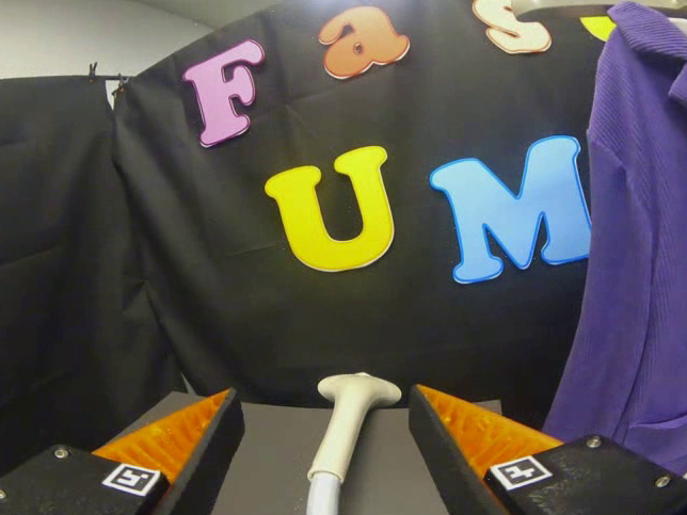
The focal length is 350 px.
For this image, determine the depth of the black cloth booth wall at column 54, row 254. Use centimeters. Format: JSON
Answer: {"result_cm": 70.2}
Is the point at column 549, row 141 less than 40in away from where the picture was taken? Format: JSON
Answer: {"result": true}
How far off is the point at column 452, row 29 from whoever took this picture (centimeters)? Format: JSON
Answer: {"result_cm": 64.1}
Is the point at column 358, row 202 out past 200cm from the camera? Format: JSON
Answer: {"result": false}
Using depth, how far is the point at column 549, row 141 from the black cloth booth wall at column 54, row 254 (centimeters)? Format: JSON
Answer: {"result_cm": 126.0}
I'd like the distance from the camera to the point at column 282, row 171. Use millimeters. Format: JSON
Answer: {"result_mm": 866}
